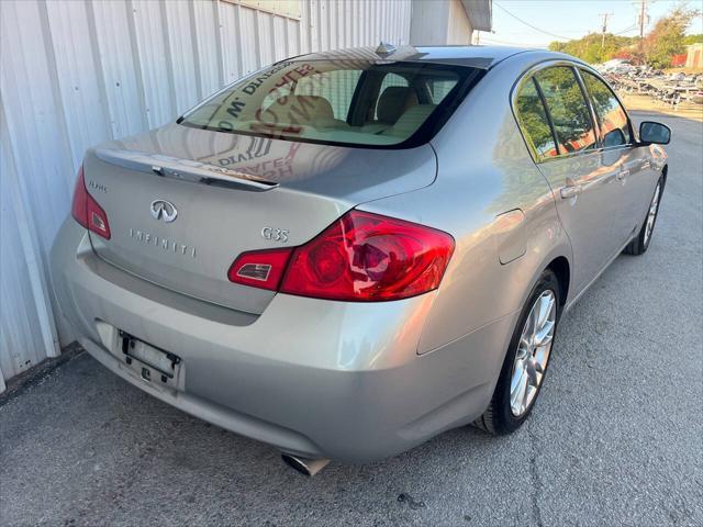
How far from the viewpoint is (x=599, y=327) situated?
3539 mm

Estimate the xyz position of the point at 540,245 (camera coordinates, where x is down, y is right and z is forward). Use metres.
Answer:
(-0.07, 0.75, 2.21)

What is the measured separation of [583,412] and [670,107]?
28749mm

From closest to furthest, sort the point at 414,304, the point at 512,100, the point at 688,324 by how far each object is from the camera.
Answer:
1. the point at 414,304
2. the point at 512,100
3. the point at 688,324

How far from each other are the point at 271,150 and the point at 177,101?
2153 mm

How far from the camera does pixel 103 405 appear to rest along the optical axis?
257 centimetres

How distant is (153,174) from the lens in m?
1.87

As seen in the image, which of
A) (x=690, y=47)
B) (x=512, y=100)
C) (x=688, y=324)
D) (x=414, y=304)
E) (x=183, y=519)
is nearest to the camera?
(x=414, y=304)

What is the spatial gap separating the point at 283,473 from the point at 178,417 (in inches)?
23.6

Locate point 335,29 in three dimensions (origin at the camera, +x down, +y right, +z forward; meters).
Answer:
(-2.70, -0.18, 6.40)

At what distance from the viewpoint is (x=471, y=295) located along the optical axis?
1.78m

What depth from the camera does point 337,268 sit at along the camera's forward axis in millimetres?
1579

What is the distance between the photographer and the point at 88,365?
2914mm

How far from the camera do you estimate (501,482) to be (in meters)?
2.18

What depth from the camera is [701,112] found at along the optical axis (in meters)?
23.9

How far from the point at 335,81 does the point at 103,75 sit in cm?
138

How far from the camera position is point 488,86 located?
2258 millimetres

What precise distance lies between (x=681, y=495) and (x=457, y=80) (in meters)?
1.86

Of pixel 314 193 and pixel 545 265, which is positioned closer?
pixel 314 193

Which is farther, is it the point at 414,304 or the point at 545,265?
the point at 545,265

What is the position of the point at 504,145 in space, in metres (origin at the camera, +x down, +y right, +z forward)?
(-0.46, 0.60, 2.18)

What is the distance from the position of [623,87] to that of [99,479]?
131 ft

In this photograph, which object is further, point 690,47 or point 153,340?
point 690,47
